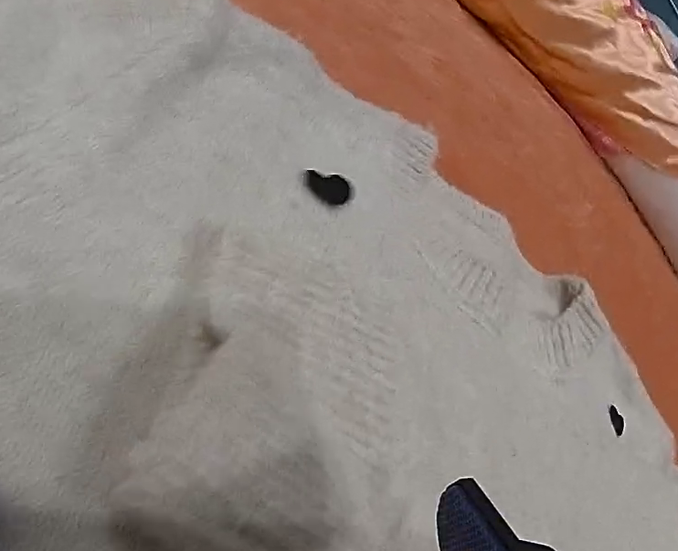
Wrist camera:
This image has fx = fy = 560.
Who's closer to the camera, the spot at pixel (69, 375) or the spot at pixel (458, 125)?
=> The spot at pixel (69, 375).
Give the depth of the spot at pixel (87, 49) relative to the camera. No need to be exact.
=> Around 15 centimeters.
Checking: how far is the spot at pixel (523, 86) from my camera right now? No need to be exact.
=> Around 56 centimeters.
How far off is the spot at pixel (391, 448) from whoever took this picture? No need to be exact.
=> Around 16 centimeters.
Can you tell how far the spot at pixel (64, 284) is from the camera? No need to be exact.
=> Around 12 centimeters.
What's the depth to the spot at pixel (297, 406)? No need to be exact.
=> Around 14 centimeters.
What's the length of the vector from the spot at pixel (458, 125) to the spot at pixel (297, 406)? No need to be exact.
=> Around 27 centimeters.
